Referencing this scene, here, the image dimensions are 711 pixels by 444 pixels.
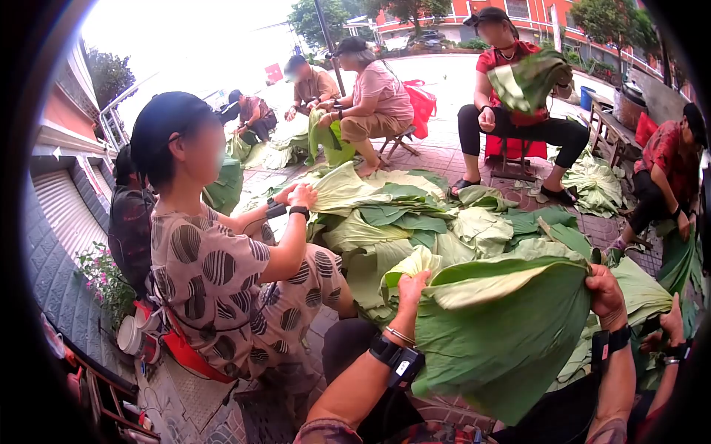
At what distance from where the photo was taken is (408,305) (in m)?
0.34

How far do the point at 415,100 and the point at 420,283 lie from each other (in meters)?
1.39

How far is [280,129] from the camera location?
1.72 m

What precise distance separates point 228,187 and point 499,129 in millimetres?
1637

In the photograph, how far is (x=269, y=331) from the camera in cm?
48.4

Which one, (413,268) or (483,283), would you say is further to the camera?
(413,268)

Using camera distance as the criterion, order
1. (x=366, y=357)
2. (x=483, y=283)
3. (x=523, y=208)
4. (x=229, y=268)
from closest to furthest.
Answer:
(x=483, y=283)
(x=366, y=357)
(x=229, y=268)
(x=523, y=208)

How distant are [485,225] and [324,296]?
2.198ft

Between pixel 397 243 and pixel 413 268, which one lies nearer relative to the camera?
pixel 413 268

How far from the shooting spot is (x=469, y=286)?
0.23 meters

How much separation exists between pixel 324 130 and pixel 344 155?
0.26 m

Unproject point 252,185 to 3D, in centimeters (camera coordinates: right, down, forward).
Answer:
(-106.9, -31.6, 182.4)

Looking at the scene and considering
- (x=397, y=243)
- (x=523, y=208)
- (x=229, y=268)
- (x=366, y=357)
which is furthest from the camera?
(x=523, y=208)

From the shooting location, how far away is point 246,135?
219.7 cm

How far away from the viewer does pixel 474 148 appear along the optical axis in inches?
41.48

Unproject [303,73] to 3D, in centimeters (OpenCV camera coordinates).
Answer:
(-59.8, -129.4, 162.1)

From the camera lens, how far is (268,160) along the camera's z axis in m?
2.08

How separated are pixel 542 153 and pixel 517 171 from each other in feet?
0.76

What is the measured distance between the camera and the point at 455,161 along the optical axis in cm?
143.3

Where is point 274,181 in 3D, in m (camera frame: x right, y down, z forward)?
(-0.825, -0.332, 1.780)

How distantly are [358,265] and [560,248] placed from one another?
2.441 feet

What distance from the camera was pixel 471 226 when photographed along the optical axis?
2.879 feet
